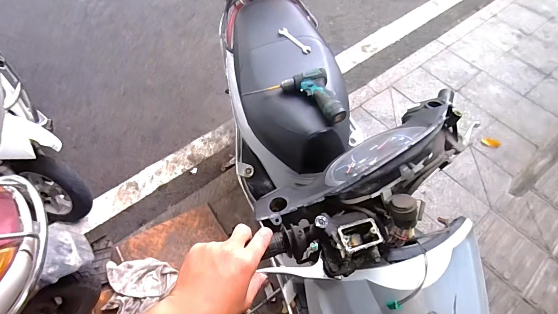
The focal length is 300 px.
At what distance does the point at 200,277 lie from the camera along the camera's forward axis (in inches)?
12.81

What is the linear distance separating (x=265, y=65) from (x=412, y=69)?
4.586 ft

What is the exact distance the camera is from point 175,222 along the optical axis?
1.381 meters

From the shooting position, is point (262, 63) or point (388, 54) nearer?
point (262, 63)

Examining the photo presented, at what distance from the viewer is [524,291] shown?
1.245 meters

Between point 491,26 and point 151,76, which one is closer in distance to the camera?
point 151,76

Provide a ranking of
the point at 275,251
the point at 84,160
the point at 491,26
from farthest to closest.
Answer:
the point at 491,26 > the point at 84,160 > the point at 275,251

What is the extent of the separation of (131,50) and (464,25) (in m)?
2.337

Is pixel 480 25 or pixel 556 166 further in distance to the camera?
pixel 480 25

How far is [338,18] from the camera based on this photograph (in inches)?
87.55

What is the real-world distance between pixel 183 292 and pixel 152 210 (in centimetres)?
132.9

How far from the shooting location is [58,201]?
4.672 feet

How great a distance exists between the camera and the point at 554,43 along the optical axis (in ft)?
6.695

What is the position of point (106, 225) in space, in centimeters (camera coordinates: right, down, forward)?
(-85.4, 33.8, 150.2)

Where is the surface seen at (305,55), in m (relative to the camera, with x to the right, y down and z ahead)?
(0.089, -0.339, 1.014)

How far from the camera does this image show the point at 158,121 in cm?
180.8

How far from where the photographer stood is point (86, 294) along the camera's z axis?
3.481 ft

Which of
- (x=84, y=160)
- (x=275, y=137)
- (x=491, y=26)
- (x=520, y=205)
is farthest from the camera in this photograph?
(x=491, y=26)

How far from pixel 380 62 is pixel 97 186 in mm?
1851

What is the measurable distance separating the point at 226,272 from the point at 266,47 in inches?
32.90

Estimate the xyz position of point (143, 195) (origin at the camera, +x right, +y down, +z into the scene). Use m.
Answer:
(-0.708, 0.201, 1.594)

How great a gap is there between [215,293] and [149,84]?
188.1 cm

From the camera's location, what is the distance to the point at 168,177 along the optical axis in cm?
163.9
